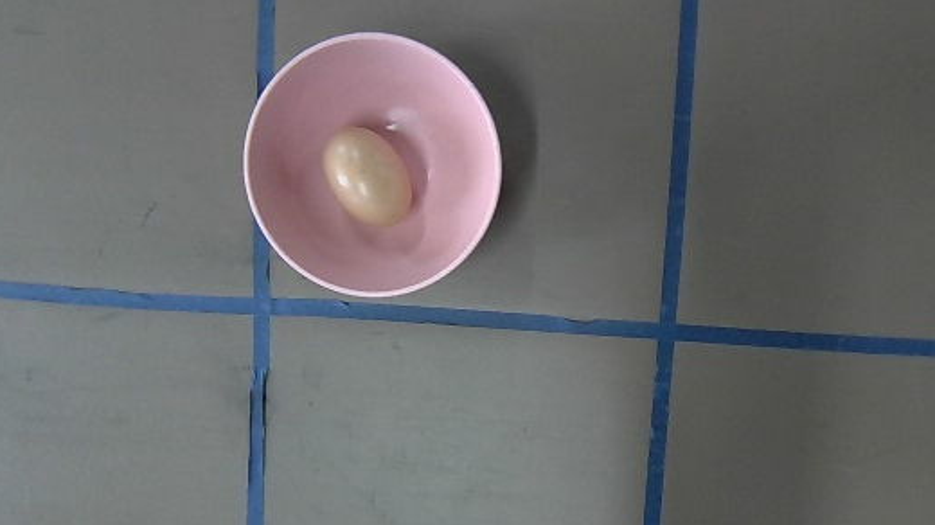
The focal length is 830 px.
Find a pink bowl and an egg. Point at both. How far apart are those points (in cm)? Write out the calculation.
Pink bowl: at (385, 83), depth: about 45.5 cm
Egg: at (365, 173), depth: about 46.7 cm
Difference across the image: about 4.9 cm
Depth difference = 46.7 - 45.5 = 1.2 cm
Distance = sqrt(difference across the image^2 + depth difference^2) = sqrt(4.9^2 + 1.2^2) = 5.0 cm
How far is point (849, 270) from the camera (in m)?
0.472
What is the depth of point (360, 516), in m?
0.507
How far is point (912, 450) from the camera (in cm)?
48.0
